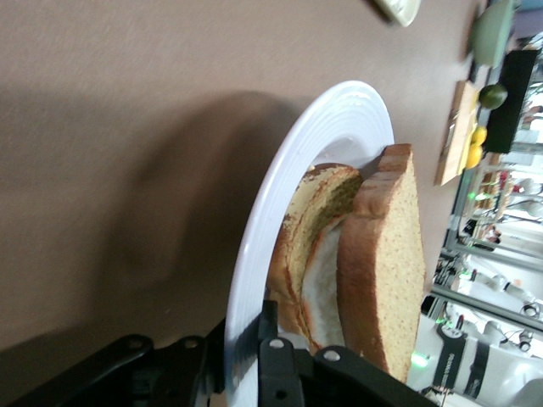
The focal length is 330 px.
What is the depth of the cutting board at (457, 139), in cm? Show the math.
Physical span ≈ 24.2 cm
Edge pixels: (448, 181), (471, 82)
Span in the image = sqrt((471 - 448)^2 + (181 - 82)^2) = 102 px
Depth = focal length * physical span / span in the image = 330 * 24.2 / 102 = 78.3 cm
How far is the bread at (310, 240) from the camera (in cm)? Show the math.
Physical span ≈ 10.2 cm
Edge pixels: (286, 329), (332, 164)
Span in the image = sqrt((332 - 286)^2 + (329 - 164)^2) = 171 px
Depth = focal length * physical span / span in the image = 330 * 10.2 / 171 = 19.7 cm
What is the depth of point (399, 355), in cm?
18.0
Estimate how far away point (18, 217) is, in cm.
10.7
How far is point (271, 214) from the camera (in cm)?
13.3
